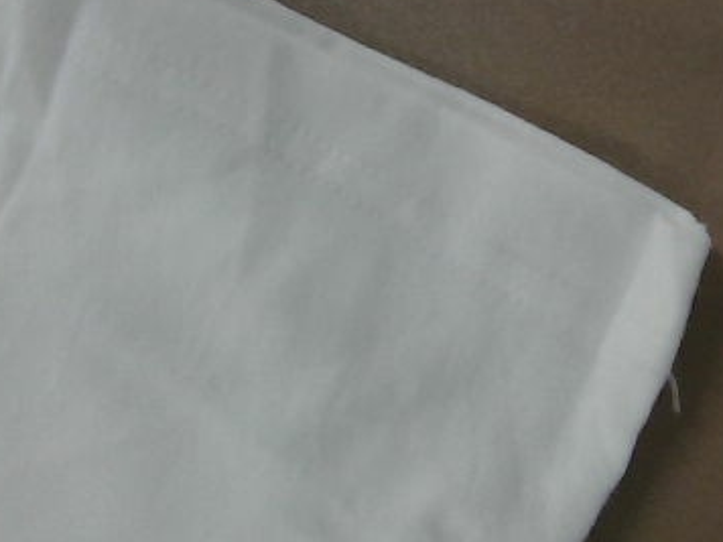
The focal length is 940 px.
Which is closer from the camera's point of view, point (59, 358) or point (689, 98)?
point (689, 98)

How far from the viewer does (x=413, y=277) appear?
0.538ft

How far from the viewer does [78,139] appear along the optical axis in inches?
7.19

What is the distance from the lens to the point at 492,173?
0.524ft

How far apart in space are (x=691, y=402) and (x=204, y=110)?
0.100 metres

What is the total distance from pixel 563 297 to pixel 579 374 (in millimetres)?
13

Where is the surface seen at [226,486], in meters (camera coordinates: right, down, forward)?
(-0.024, 0.038, 0.174)

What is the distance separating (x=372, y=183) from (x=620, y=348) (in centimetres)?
5.1

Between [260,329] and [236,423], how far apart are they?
17mm

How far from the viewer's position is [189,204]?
17.7cm

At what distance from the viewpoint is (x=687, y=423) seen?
0.495 ft

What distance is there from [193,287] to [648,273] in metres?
0.082

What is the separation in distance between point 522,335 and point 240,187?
0.191ft

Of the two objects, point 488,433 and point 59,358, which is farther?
point 59,358

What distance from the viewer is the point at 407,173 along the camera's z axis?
0.540ft

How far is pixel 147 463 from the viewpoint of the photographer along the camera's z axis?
0.179 m

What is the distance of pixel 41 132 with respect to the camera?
0.607 ft

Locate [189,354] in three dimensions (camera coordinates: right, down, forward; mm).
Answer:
(-31, 15, 176)

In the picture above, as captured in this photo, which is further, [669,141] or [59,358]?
[59,358]

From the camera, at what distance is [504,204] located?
159 millimetres

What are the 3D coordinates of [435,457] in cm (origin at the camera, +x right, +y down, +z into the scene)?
(1.3, 3.2, 16.1)
